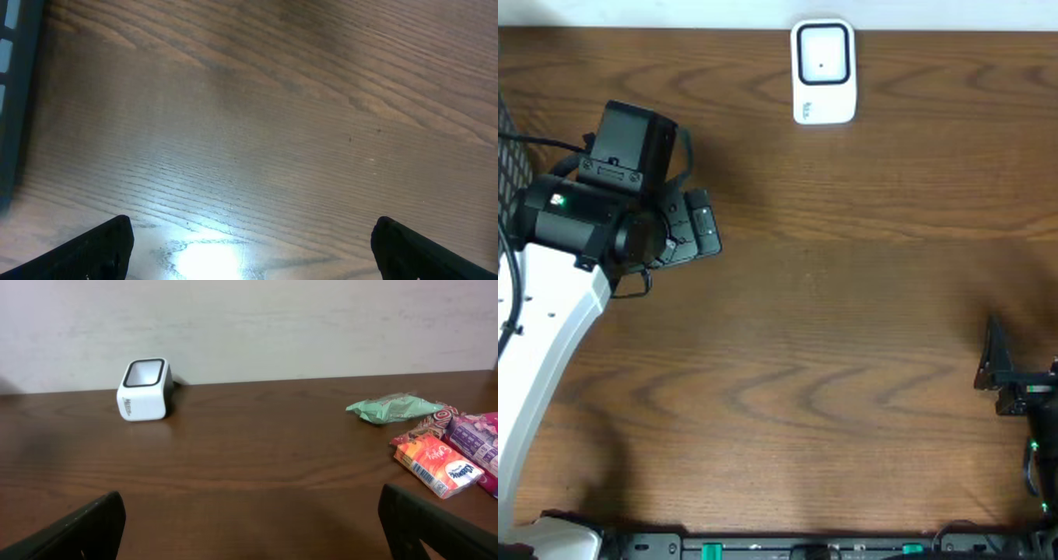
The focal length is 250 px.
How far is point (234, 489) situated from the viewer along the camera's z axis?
325 mm

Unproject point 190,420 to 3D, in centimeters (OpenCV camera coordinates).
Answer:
(-10.7, 0.3, 48.0)

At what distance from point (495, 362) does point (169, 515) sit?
0.763 m

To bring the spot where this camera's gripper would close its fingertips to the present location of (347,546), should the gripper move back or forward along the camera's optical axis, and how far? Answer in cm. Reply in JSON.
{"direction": "forward", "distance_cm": 15.5}

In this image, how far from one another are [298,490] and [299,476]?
0.083 feet

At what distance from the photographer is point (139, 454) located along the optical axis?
0.402 m

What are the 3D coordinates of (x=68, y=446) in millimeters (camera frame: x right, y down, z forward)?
(-306, 48, 430)

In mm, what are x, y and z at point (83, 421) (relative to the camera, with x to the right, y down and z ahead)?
(-328, 4, 504)

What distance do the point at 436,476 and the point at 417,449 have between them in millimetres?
39

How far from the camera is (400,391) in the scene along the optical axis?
0.528 metres

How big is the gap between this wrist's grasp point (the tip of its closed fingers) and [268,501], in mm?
220

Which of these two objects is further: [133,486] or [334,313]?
[334,313]

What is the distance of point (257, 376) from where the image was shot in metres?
0.611

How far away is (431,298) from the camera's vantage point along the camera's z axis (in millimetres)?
512

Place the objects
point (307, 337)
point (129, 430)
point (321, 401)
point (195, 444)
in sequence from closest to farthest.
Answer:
point (195, 444)
point (129, 430)
point (321, 401)
point (307, 337)

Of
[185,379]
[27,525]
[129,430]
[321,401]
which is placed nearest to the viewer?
[27,525]

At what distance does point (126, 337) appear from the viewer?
568mm

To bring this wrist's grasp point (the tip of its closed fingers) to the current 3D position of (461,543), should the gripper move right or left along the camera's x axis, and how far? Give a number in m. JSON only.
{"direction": "right", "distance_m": 0.053}

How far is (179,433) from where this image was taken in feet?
1.451

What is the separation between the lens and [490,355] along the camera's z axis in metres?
0.572

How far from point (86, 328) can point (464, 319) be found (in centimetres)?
82.3

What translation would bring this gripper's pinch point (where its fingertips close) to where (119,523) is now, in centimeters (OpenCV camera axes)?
(-4.7, 0.3, -0.3)

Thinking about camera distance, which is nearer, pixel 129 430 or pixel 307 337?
pixel 129 430

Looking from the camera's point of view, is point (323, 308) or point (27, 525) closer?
point (27, 525)

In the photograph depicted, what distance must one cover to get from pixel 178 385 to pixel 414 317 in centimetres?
55.4

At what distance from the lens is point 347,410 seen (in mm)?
470

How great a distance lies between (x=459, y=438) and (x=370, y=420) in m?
0.120
